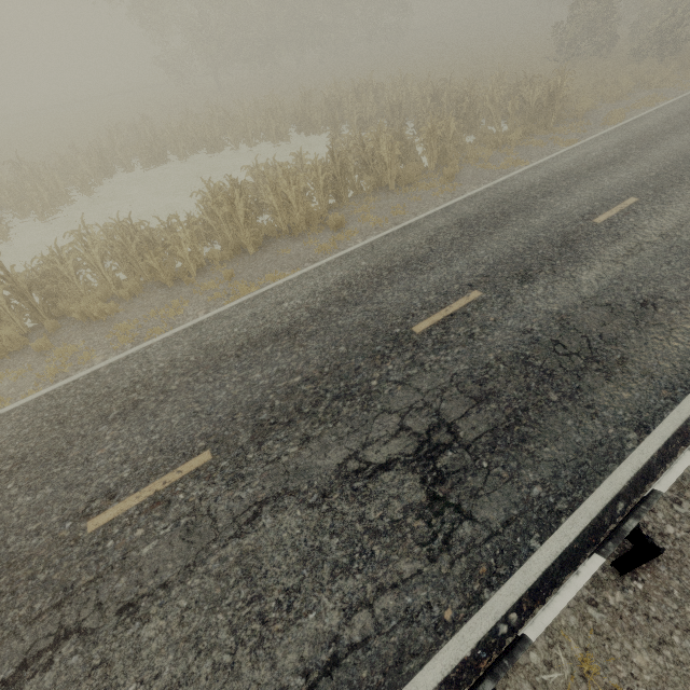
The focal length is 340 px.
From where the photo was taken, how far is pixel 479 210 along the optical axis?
975cm

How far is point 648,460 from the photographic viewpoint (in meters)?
4.51

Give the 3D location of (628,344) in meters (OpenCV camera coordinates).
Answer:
(4.74, -0.01, 5.78)

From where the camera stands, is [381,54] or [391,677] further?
[381,54]

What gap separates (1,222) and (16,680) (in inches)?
727

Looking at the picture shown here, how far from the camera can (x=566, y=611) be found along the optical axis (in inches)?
144

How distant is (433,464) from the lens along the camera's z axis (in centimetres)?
474

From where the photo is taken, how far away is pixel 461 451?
4820 mm

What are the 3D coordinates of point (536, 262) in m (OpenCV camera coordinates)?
(4.21, -1.82, 7.59)

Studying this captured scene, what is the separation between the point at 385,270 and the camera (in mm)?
8211

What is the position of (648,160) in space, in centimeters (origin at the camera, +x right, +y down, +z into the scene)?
(928, -565, 1055)

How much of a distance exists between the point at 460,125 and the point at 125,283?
1398 centimetres

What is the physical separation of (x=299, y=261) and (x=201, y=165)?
14654 mm

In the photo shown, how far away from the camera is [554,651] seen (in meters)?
3.46

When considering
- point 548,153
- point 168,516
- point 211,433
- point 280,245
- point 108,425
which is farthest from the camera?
point 548,153

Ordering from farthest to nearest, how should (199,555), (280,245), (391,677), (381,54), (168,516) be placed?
1. (381,54)
2. (280,245)
3. (168,516)
4. (199,555)
5. (391,677)

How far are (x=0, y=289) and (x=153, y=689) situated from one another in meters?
9.16

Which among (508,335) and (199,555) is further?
(508,335)

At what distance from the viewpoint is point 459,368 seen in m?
5.81

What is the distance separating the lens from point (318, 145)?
1916 cm

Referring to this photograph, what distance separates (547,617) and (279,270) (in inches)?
332

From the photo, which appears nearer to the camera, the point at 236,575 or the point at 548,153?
the point at 236,575

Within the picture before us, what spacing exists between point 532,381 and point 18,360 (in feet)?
35.3
